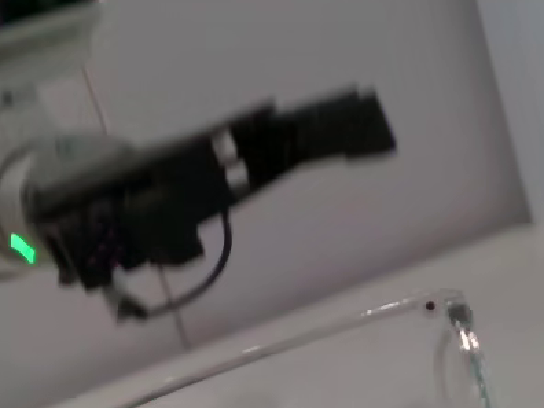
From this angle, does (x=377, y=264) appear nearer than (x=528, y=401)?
No

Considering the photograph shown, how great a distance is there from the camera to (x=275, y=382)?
67.0 cm

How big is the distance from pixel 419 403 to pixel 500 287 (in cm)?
17.0

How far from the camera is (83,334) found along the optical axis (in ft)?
2.351

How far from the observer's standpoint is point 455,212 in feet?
2.566

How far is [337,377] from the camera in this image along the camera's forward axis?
65.2 cm

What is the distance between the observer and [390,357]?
0.657m

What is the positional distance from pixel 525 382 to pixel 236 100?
1.042 feet

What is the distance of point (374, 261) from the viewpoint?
0.775 m

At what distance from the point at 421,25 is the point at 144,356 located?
1.240 feet

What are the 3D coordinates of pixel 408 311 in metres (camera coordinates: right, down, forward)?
(0.118, 0.092, 0.718)

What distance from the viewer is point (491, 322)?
26.34 inches

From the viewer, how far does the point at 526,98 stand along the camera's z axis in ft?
2.417

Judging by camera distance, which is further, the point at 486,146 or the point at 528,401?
the point at 486,146

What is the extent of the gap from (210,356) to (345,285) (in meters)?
0.139

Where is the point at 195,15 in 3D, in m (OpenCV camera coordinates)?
(-0.062, -0.153, 0.673)

